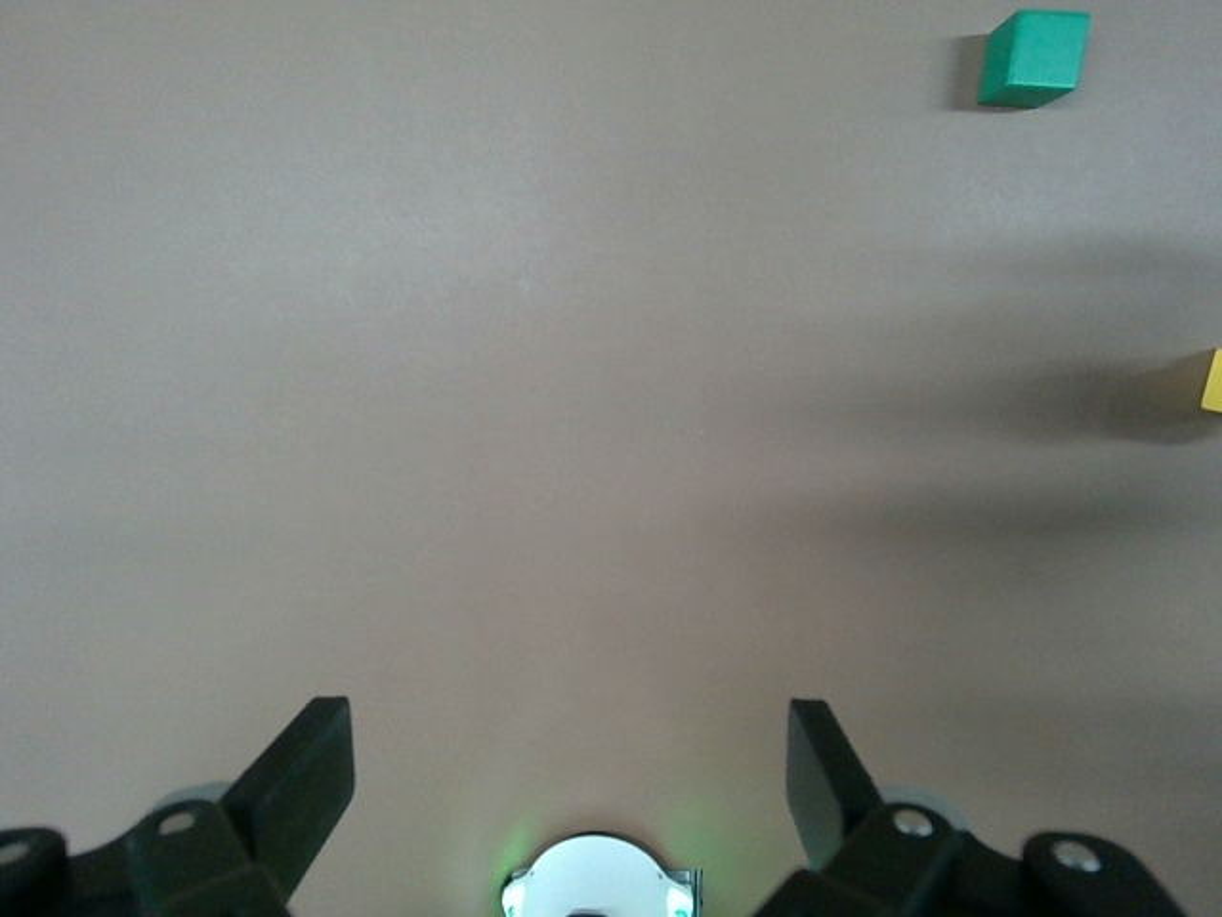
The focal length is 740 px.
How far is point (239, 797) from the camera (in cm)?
11.6
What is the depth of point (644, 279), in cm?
61.0
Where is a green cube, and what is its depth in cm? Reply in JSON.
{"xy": [1033, 58], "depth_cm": 51.6}
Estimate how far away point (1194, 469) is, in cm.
61.8
